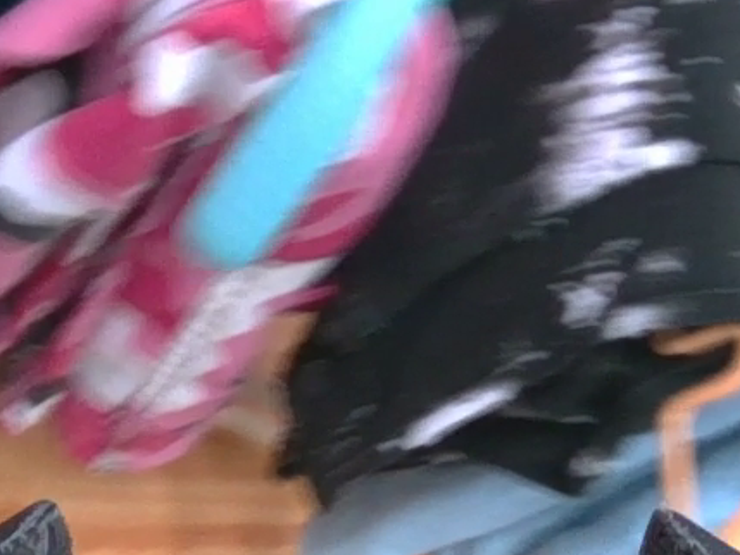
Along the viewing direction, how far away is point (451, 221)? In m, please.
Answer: about 0.384 meters
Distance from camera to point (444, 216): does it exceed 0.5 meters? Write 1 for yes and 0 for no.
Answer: 0
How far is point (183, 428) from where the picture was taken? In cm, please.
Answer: about 47.6 centimeters
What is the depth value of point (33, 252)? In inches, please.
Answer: about 14.1 inches
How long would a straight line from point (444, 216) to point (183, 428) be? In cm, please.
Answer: about 16.1 centimeters
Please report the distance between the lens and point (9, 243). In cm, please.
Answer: about 35.0 centimeters
